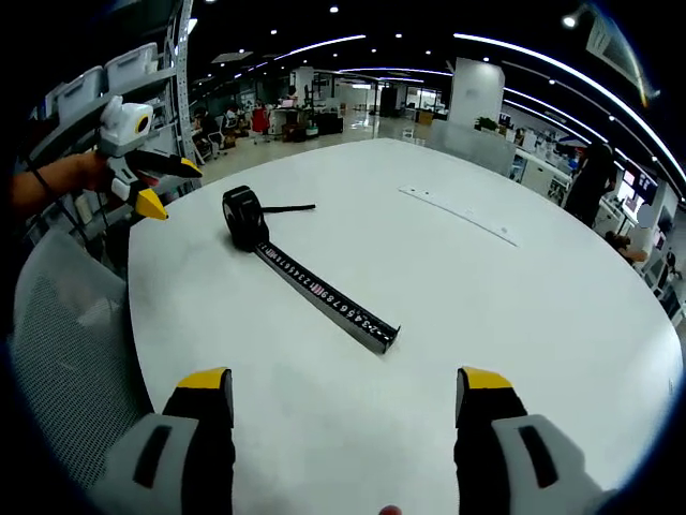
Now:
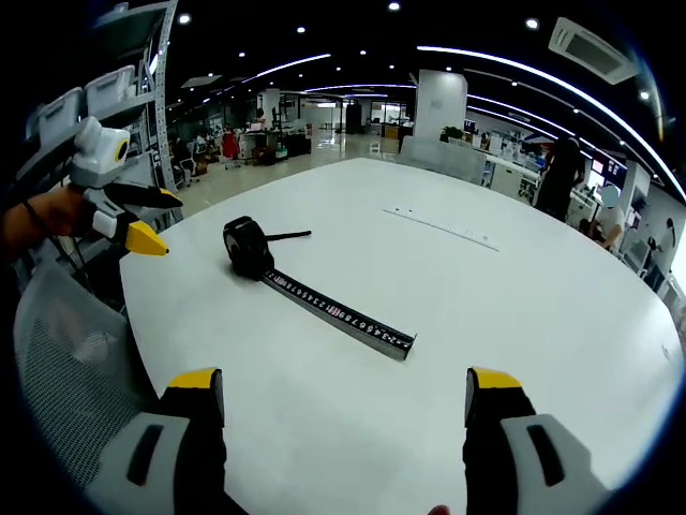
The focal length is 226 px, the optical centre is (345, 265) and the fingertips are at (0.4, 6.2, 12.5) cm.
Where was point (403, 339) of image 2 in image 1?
[385, 330]
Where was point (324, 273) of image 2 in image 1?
[319, 249]
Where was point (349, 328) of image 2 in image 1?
[330, 310]
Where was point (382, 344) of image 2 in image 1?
[361, 333]
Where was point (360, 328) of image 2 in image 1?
[341, 312]
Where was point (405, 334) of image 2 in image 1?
[388, 324]
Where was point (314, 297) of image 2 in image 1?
[300, 273]
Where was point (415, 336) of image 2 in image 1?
[398, 328]
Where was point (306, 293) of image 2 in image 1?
[293, 268]
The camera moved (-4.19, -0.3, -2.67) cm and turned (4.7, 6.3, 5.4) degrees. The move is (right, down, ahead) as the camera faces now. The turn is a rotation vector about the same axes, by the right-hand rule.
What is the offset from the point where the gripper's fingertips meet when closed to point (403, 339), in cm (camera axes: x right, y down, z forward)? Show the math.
Same point in image 1: (385, 330)
Lens distortion: small
With the camera's turn undone = (385, 330) rotated by (-4.7, -6.3, -5.4) degrees = (367, 346)
Parallax in x = 367 - 403 = -36 px
Pixels from centre = 367 - 345 = 22 px
Depth = (focal length * move right - pixels from centre * move ahead) / parallax = (226 * (-4.19) - 22 * (-2.67)) / (-36) = (-946.94 - (-58.74)) / (-36) = -888.2 / (-36) = 24.7 cm
Right of the camera ≈ 6.7 cm
Down from the camera ≈ 8.5 cm
From the fingertips = (right, down, depth) - fingertips = (6.7, 8.5, 24.7) - (0.4, 6.2, 12.5) = (6.3, 2.3, 12.2) cm
Between the fingers? no
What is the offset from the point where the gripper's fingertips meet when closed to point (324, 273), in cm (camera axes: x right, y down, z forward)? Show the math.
Same point in image 1: (319, 249)
Lens distortion: small
With the camera's turn undone = (319, 249) rotated by (-4.7, -6.3, -5.4) degrees = (293, 271)
Parallax in x = 293 - 324 = -31 px
Pixels from centre = 293 - 345 = -52 px
Depth = (focal length * move right - pixels from centre * move ahead) / parallax = (226 * (-4.19) - (-52) * (-2.67)) / (-31) = (-946.94 - 138.84) / (-31) = -1085.78 / (-31) = 35.0 cm
Right of the camera ≈ -3.4 cm
Down from the camera ≈ 1.1 cm
From the fingertips = (right, down, depth) - fingertips = (-3.4, 1.1, 35.0) - (0.4, 6.2, 12.5) = (-3.8, -5.1, 22.5) cm
Between the fingers? no
